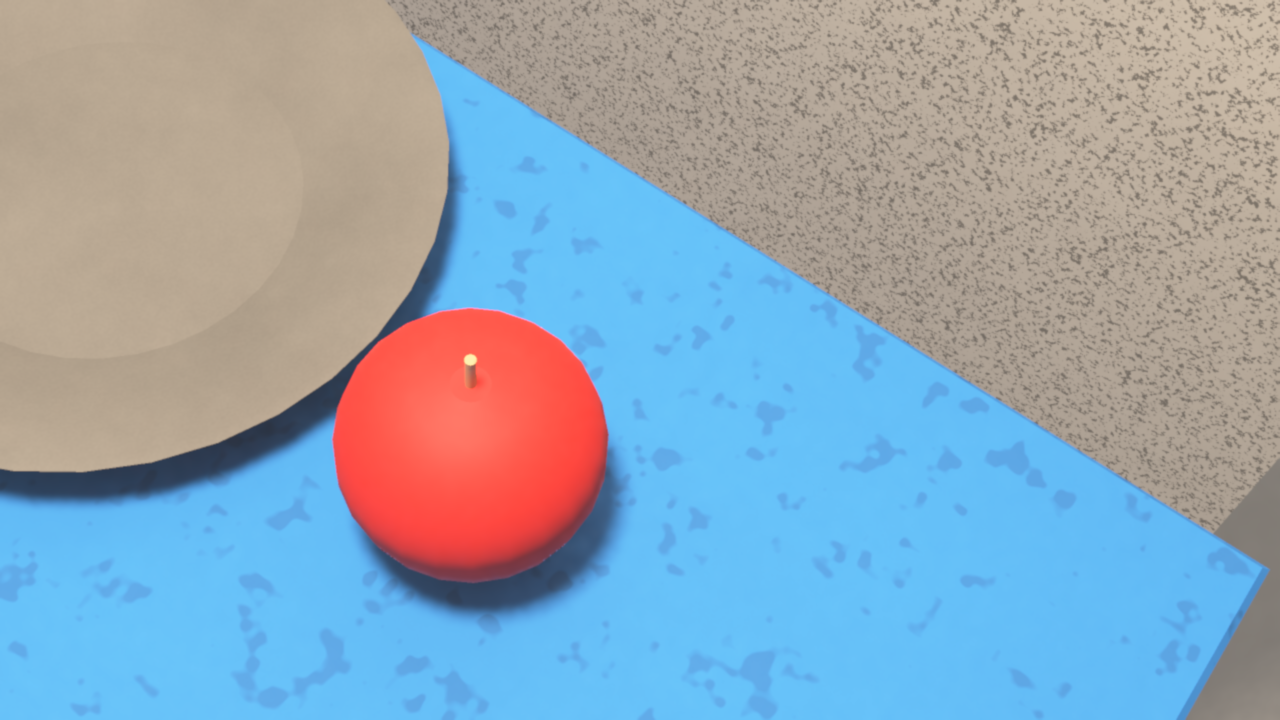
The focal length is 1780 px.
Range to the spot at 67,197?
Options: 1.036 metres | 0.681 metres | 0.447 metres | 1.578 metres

0.447 metres

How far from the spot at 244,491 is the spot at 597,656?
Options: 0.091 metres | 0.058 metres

0.091 metres

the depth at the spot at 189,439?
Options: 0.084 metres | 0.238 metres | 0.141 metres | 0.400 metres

0.400 metres

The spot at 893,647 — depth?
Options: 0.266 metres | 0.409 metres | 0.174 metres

0.409 metres

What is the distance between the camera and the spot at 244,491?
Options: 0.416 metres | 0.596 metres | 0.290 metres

0.416 metres

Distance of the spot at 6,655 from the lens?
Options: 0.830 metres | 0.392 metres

0.392 metres

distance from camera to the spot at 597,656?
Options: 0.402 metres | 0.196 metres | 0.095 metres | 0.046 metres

0.402 metres

